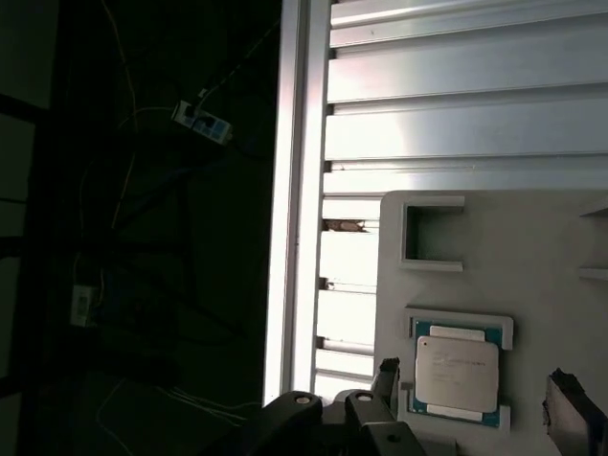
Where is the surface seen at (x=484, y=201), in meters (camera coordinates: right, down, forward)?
(0.094, -0.014, 0.197)

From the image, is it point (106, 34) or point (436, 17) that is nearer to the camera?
point (436, 17)

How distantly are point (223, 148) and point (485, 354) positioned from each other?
1083 millimetres

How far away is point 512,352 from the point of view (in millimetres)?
188

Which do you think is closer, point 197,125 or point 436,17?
point 436,17

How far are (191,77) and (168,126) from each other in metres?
0.175

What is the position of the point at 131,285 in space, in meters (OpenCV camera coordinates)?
(-0.580, 0.191, 1.263)

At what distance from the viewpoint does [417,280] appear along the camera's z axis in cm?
21.1

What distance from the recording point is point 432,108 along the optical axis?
21.5 centimetres

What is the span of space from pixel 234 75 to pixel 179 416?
108.2 centimetres

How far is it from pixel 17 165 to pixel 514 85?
1622mm

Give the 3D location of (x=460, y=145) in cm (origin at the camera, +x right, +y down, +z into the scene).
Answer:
(8.5, -4.5, 20.8)

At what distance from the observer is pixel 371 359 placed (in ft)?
0.710

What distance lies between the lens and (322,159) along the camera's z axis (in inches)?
8.99

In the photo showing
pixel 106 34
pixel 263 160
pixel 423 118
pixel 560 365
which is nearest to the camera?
pixel 560 365

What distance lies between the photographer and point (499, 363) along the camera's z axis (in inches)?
7.52

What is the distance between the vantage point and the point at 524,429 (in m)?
0.184

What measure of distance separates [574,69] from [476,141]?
5.6 centimetres

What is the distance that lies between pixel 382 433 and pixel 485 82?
0.188 metres

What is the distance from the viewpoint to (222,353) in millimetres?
1138

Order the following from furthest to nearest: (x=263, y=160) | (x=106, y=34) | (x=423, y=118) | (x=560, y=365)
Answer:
(x=106, y=34) → (x=263, y=160) → (x=423, y=118) → (x=560, y=365)

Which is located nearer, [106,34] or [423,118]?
[423,118]

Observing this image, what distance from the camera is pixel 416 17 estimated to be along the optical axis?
22.1 cm
